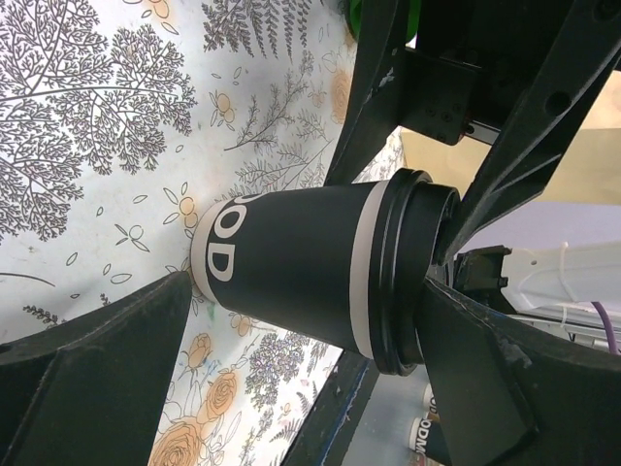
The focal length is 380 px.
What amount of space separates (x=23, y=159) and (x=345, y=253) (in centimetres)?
11.7

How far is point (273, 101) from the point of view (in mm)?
246

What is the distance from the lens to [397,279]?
13.9cm

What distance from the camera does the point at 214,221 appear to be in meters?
0.194

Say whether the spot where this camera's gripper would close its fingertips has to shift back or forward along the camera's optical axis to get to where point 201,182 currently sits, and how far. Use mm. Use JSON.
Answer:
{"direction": "forward", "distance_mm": 50}

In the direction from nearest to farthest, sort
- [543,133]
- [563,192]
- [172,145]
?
[543,133], [172,145], [563,192]

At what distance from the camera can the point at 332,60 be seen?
0.308 m

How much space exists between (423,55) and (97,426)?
0.213m

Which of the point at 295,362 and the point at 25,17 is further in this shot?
the point at 295,362

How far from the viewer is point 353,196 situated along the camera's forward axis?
0.519 feet

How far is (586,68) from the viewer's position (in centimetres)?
14.0

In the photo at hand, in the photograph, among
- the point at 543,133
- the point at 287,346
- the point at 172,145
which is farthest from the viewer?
the point at 287,346

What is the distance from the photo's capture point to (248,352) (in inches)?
9.93

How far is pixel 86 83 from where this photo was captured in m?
0.143

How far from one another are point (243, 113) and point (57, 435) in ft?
0.612

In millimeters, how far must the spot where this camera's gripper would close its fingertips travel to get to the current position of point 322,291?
10

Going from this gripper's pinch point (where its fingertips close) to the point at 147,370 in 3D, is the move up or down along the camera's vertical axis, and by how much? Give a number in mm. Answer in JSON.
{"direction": "down", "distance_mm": 21}

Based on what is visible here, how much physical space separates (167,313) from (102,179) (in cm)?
6.6

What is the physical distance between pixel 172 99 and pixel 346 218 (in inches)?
3.97

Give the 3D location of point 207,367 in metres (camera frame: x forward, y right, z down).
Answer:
(0.218, -0.055, 0.075)

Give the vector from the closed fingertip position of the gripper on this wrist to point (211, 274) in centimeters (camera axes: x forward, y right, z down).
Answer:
(4.0, -4.4, 0.1)

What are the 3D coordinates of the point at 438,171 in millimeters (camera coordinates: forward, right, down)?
(511, 182, -88)

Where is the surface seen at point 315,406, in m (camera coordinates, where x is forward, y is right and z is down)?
(0.358, 0.012, 0.160)

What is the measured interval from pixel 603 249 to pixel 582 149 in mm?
110

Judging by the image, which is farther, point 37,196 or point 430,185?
point 430,185

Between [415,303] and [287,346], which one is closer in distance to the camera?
[415,303]

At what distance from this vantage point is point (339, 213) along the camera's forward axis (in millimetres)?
155
